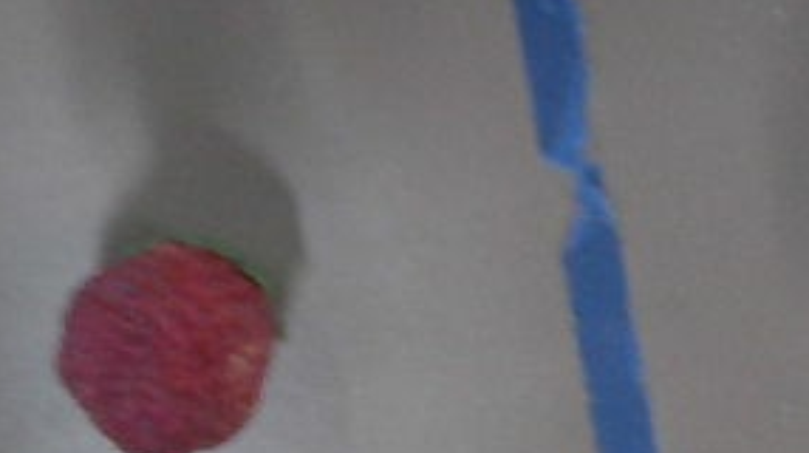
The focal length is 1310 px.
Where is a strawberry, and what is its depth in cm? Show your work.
Position in the image: (171, 329)
Endpoints: (95, 423), (247, 271)
Size in pixels = √((247 − 95)² + (423 − 271)²) = 215 px
Physical size ≈ 3.0 cm
Depth = focal length × physical size / size in pixels = 1310 × 3.0 / 215 = 18.3 cm
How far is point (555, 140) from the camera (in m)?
0.202
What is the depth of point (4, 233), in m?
0.204
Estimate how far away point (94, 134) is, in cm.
20.1
